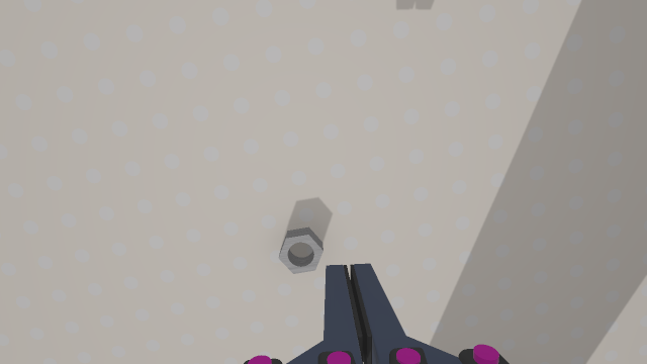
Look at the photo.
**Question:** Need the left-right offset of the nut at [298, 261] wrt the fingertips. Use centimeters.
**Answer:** left by 2 cm

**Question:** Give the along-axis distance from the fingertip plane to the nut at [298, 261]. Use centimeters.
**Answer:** 6 cm

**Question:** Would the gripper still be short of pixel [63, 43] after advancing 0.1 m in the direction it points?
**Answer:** no

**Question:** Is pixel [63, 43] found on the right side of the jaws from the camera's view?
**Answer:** no

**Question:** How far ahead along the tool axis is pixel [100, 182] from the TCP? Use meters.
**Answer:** 0.06 m

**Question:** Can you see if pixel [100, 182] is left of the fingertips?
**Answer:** yes

